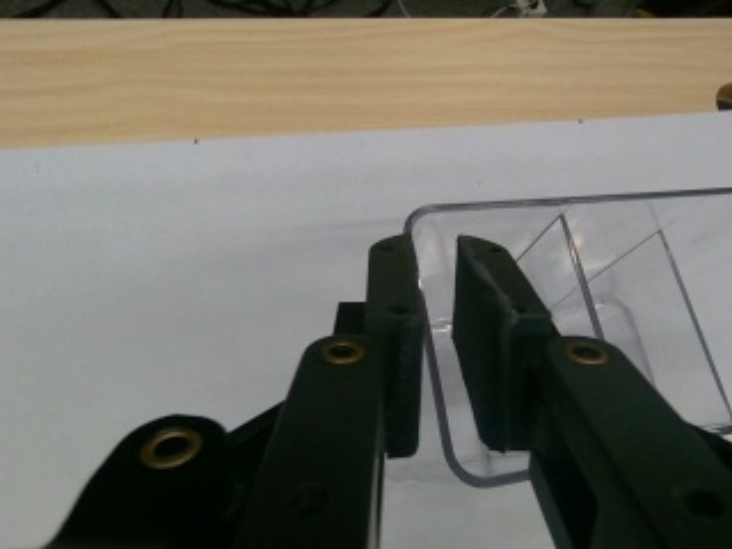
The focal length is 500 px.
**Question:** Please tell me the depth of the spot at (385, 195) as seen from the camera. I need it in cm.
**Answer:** 23 centimeters

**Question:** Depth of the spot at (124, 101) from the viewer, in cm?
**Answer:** 26 centimeters

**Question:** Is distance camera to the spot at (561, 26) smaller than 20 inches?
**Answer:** yes

